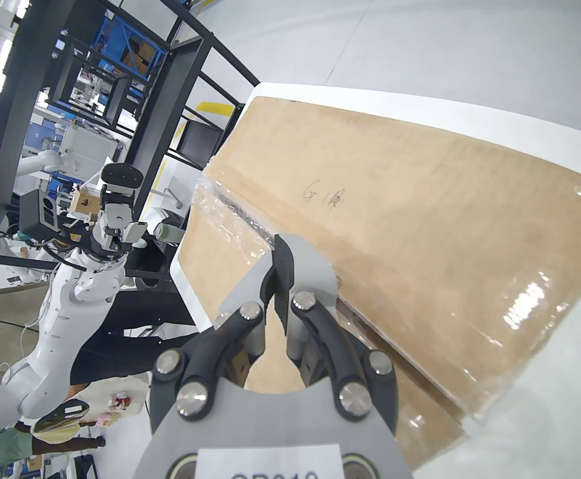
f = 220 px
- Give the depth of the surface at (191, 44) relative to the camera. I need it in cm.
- around 64.1 centimetres
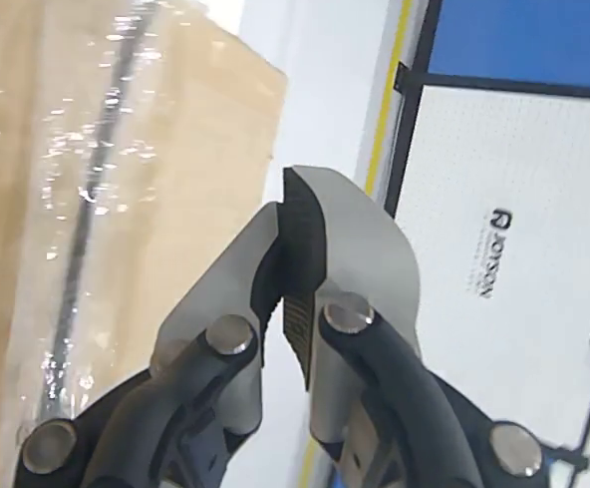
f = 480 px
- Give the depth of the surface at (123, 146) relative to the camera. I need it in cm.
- around 16.3 centimetres
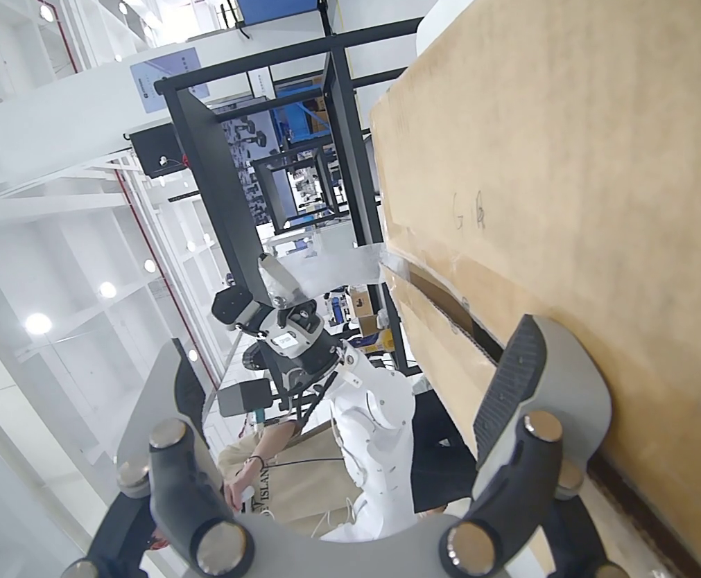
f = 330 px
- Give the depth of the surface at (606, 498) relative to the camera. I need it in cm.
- around 7.9 centimetres
